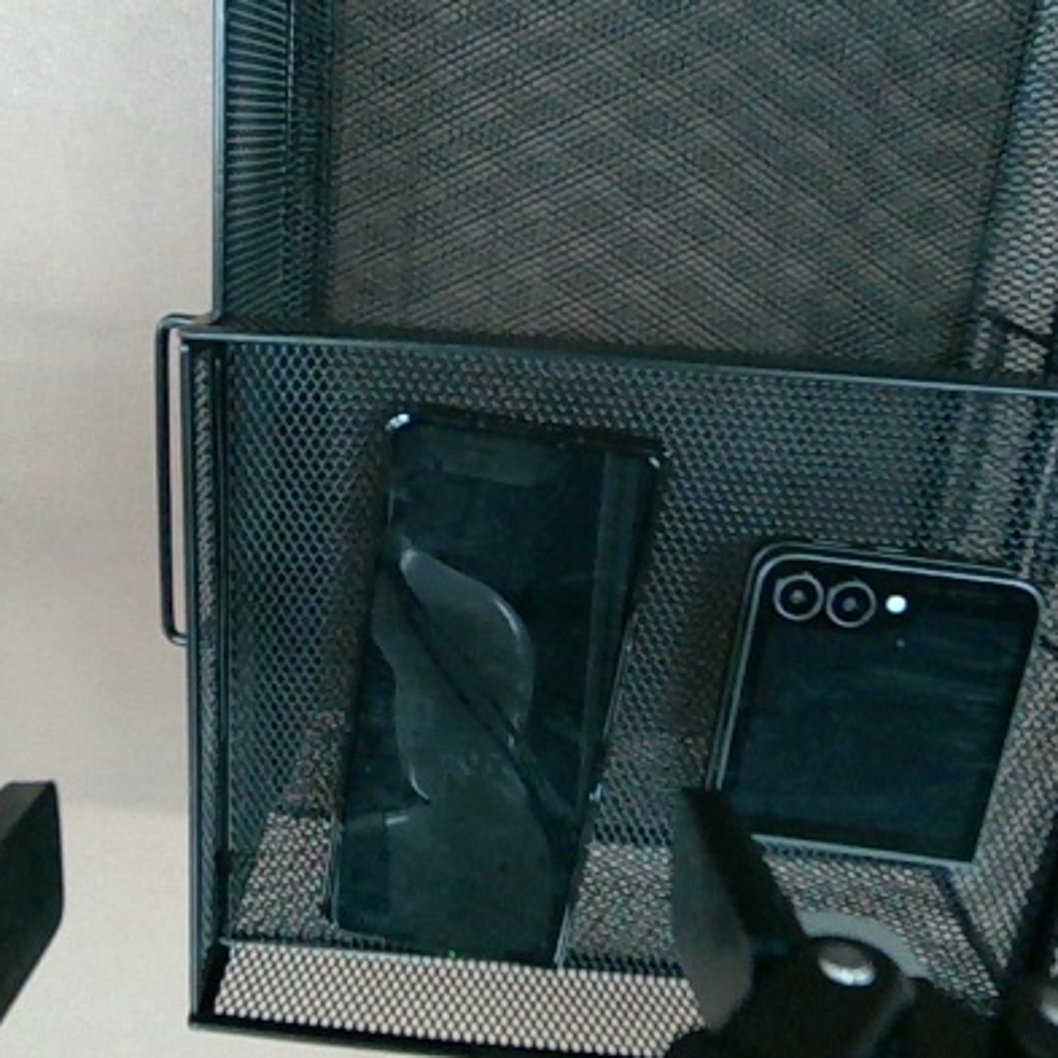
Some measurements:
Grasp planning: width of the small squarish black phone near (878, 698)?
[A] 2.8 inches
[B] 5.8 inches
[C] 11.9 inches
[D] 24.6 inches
[A] 2.8 inches
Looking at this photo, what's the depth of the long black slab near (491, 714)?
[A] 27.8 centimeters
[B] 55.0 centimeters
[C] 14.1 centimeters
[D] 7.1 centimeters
[A] 27.8 centimeters
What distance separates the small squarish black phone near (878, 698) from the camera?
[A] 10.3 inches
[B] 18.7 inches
[A] 10.3 inches
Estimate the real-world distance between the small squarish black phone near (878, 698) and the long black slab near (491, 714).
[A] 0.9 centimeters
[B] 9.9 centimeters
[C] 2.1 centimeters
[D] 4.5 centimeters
[B] 9.9 centimeters
